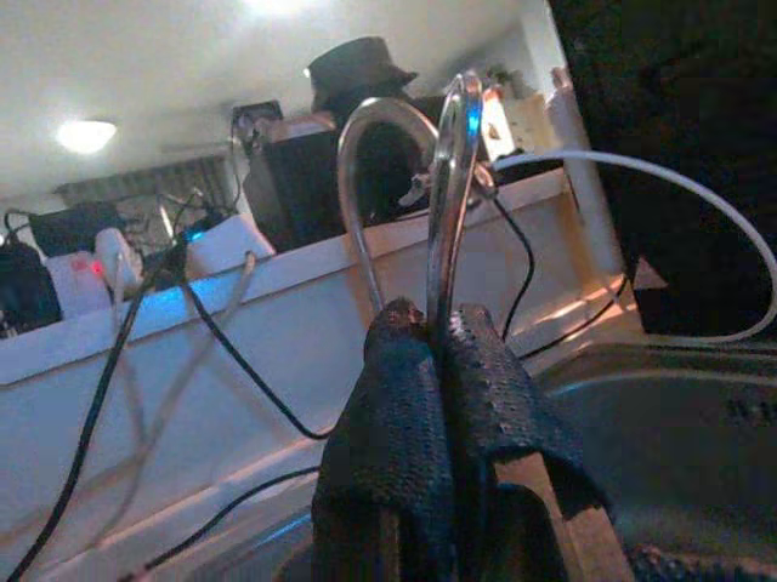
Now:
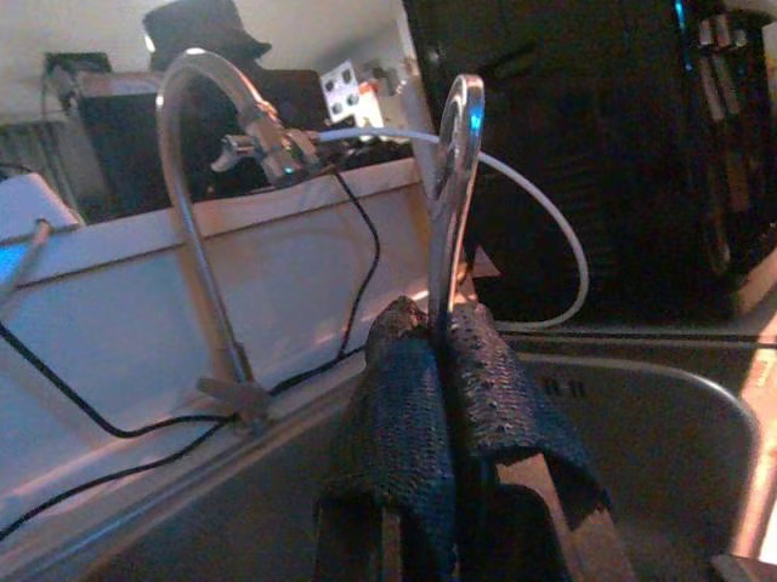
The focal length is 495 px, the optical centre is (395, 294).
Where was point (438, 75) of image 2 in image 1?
[593, 85]
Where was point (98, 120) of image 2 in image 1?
[278, 162]
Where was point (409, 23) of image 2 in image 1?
[558, 30]
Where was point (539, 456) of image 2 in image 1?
on the gripper
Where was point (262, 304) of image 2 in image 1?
hidden
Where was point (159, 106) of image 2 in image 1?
[339, 148]
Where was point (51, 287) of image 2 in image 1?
[253, 307]
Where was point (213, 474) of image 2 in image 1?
hidden
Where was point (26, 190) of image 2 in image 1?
[236, 228]
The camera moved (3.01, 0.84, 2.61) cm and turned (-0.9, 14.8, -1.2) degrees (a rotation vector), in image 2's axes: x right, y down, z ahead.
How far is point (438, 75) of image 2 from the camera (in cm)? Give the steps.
In image 1: (593, 85)
Lens distortion: small
Corrected for the turn = (593, 85) rotated by (0.9, -14.8, 1.2) degrees = (461, 93)
Parallax in x = 461 - 438 = 23 px
Pixels from centre = 461 - 395 = 66 px
Depth = (focal length * move right - pixels from centre * move ahead) / parallax = (495 * 3.01 - 66 * 2.61) / 23 = (1489.95 - 172.26) / 23 = 1317.69 / 23 = 57.3 cm
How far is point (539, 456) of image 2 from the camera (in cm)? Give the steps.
In image 1: it moves with the camera, so can't triangulate
Estimated depth ~ 6.0 cm
